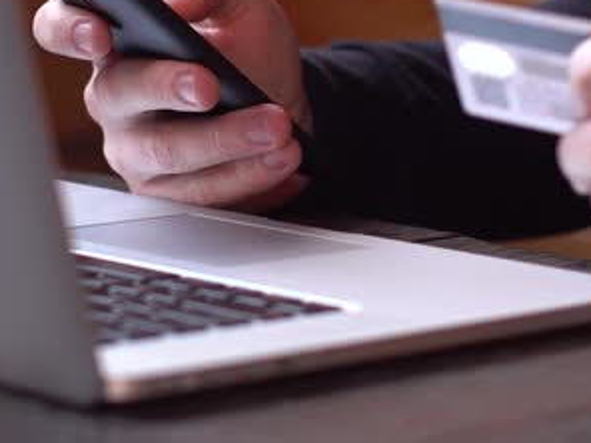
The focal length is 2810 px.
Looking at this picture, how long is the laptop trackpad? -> 10.1 cm
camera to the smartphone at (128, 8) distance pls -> 101.0 cm
